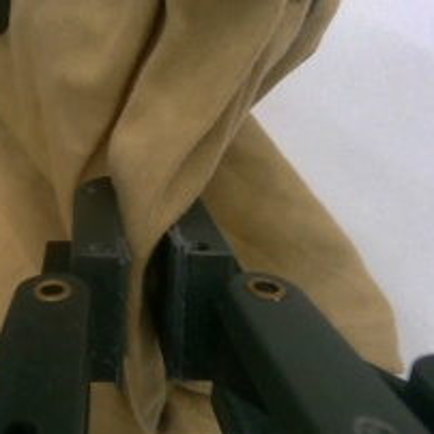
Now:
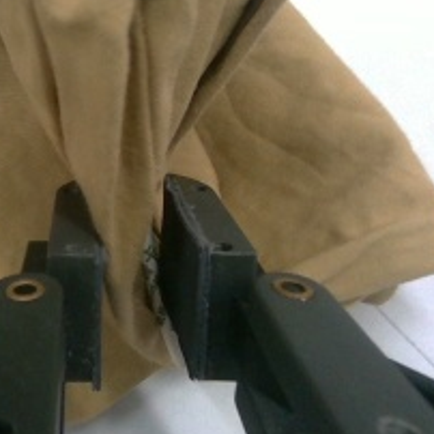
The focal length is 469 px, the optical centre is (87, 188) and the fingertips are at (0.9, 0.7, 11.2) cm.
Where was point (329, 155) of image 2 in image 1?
[288, 250]
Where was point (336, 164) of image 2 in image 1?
[294, 259]
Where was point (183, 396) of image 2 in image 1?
out of view
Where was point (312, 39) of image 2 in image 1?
[268, 143]
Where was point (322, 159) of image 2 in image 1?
[281, 253]
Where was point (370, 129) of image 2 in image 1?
[324, 231]
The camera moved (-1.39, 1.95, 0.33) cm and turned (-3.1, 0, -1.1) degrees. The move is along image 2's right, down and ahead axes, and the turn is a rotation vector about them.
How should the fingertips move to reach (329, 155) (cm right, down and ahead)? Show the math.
Same point in image 1: (288, 250)
Lens distortion: small
Corrected for the turn = (288, 250) rotated by (3.1, 0, 1.1) degrees = (286, 228)
Disparity in y = 228 - 155 = 73 px
Pixels from centre = 228 - 188 = 40 px
Depth = (focal length * move down - pixels from centre * move ahead) / disparity = (469 * 1.95 - 40 * 0.33) / 73 = (914.55 - 13.2) / 73 = 901.35 / 73 = 12.3 cm
Right of the camera = (x - centre x) * depth / focal length = (329 - 87) * 12.3 / 469 = 6.3 cm
Down from the camera = (y - centre y) * depth / focal length = (155 - 188) * 12.3 / 469 = -0.9 cm
Offset = (right, down, depth) - fingertips = (6.3, -0.9, 12.3) - (0.9, 0.7, 11.2) = (5.4, -1.6, 1.1) cm
If I closed now, would that point be between the fingertips? no
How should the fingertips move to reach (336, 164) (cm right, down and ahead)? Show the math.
Same point in image 1: (294, 259)
Lens distortion: small
Corrected for the turn = (294, 259) rotated by (3.1, 0, 1.1) degrees = (291, 237)
Disparity in y = 237 - 164 = 73 px
Pixels from centre = 237 - 188 = 49 px
Depth = (focal length * move down - pixels from centre * move ahead) / disparity = (469 * 1.95 - 49 * 0.33) / 73 = (914.55 - 16.17) / 73 = 898.38 / 73 = 12.3 cm
Right of the camera = (x - centre x) * depth / focal length = (336 - 87) * 12.3 / 469 = 6.5 cm
Down from the camera = (y - centre y) * depth / focal length = (164 - 188) * 12.3 / 469 = -0.6 cm
Offset = (right, down, depth) - fingertips = (6.5, -0.6, 12.3) - (0.9, 0.7, 11.2) = (5.6, -1.3, 1.1) cm
If I closed now, would that point be between the fingertips? no
